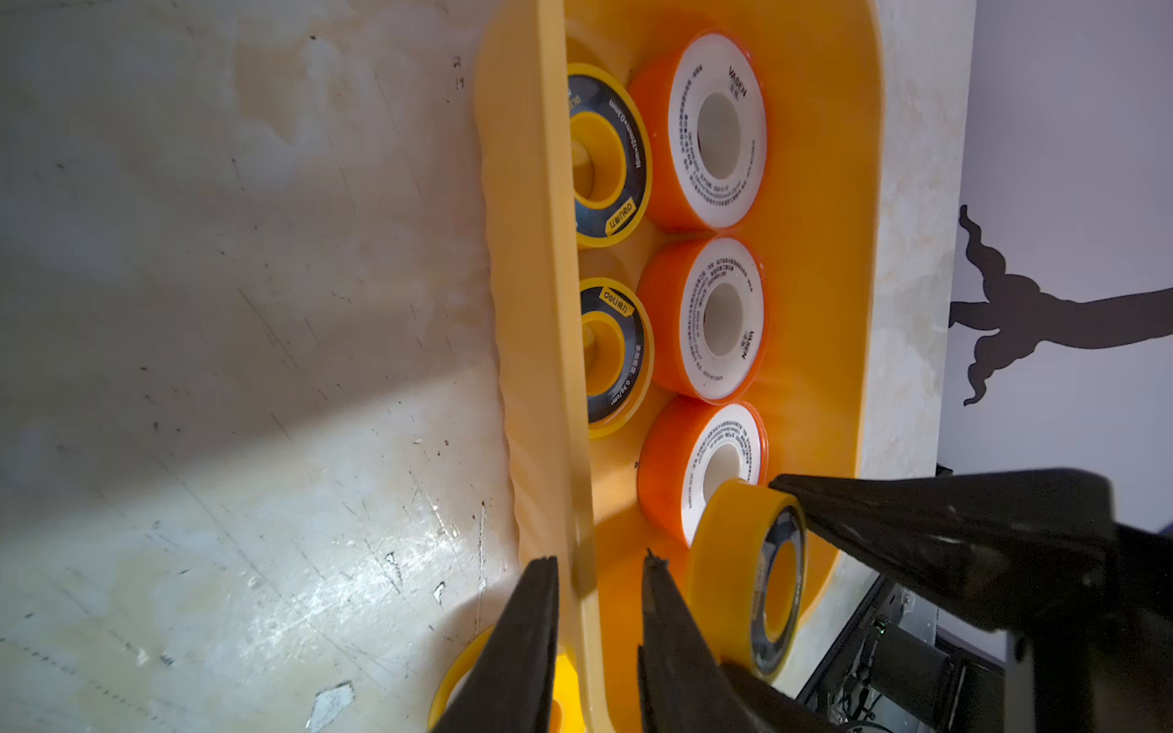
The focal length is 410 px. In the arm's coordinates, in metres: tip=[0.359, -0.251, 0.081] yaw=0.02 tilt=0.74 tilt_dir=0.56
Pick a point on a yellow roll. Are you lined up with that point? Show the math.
Yellow roll: pixel (747, 558)
Where the gripper would land if lowered vertically: (581, 579)
Gap right in the picture ≈ 0.054 m
Gap up in the picture ≈ -0.010 m, after correcting for the viewing angle (in raw pixels, the point is above the landing spot)
Picture right, in the arm's axes = (cos(yaw), sin(yaw)) = (cos(0.02), sin(0.02)) = (1.000, 0.020)
Picture up, in the arm's axes = (-sin(yaw), cos(yaw)) = (-0.020, 1.000)
Move = gap right × picture right + gap up × picture up = 0.054 × (1.000, 0.020) + (-0.010) × (-0.020, 1.000) = (0.054, -0.009) m
Goal = tip + move = (0.359, -0.251) + (0.054, -0.009) = (0.413, -0.260) m
Distance to move = √(0.054² + (-0.009)²) = 0.055 m
Lined up (within 0.02 m)? 0.055 ≥ 0.02, so no
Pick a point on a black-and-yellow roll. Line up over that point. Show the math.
Black-and-yellow roll: pixel (608, 133)
Where the gripper would land if lowered vertically: (581, 579)
Gap right in the picture ≈ 0.041 m
Gap up in the picture ≈ 0.115 m
Picture right, in the arm's axes = (cos(yaw), sin(yaw)) = (cos(0.02), sin(0.02)) = (1.000, 0.020)
Picture up, in the arm's axes = (-sin(yaw), cos(yaw)) = (-0.020, 1.000)
Move = gap right × picture right + gap up × picture up = 0.041 × (1.000, 0.020) + 0.115 × (-0.020, 1.000) = (0.039, 0.116) m
Goal = tip + move = (0.359, -0.251) + (0.039, 0.116) = (0.398, -0.135) m
Distance to move = √(0.039² + 0.116²) = 0.122 m
Lined up before the move (within 0.02 m)? 0.122 ≥ 0.02, so no
